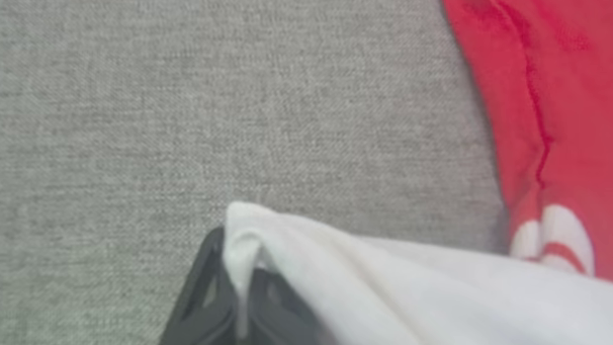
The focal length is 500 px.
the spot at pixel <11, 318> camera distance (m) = 0.093
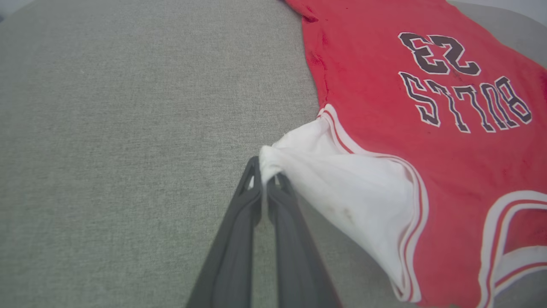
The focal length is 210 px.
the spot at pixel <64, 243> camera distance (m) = 0.131
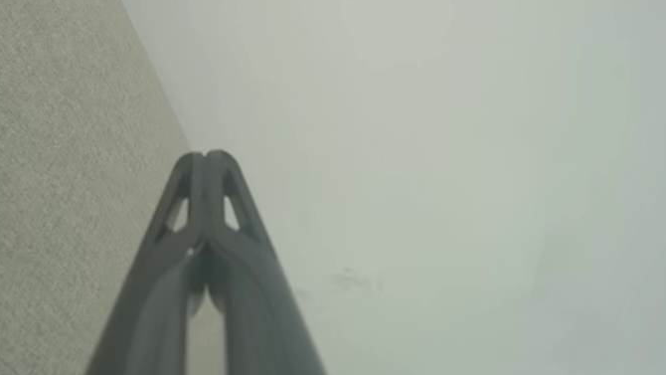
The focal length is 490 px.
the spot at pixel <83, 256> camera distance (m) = 0.240
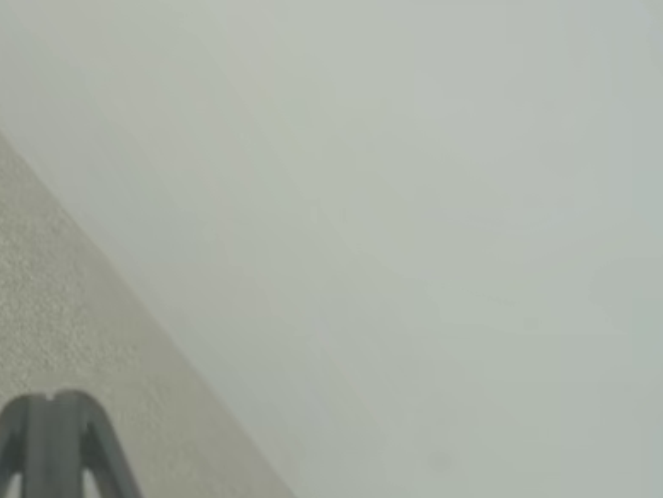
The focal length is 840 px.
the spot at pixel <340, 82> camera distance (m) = 0.653
